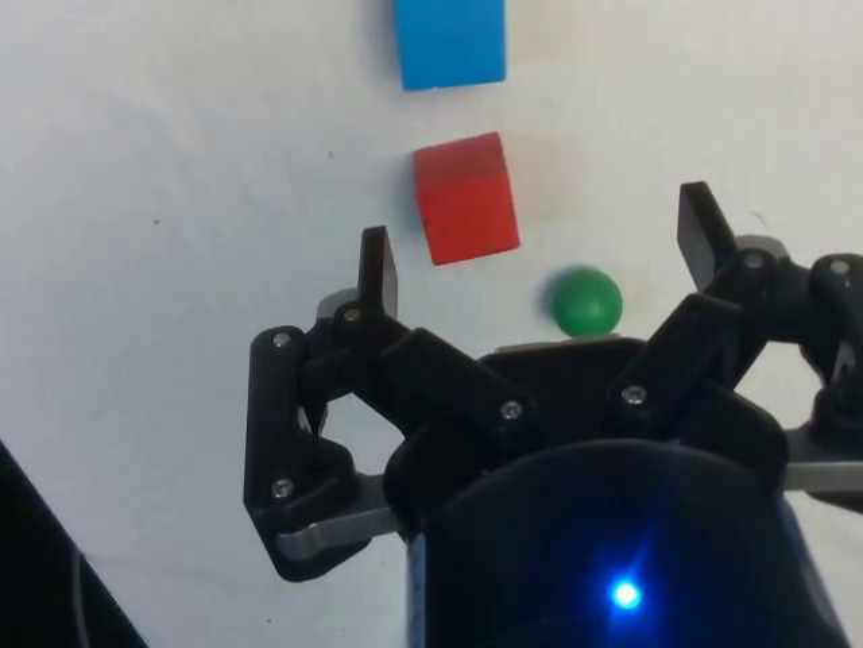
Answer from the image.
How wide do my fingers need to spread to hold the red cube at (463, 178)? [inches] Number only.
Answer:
1.9
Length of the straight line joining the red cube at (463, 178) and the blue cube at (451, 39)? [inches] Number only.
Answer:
2.9
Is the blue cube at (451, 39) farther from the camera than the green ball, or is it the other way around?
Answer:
green ball
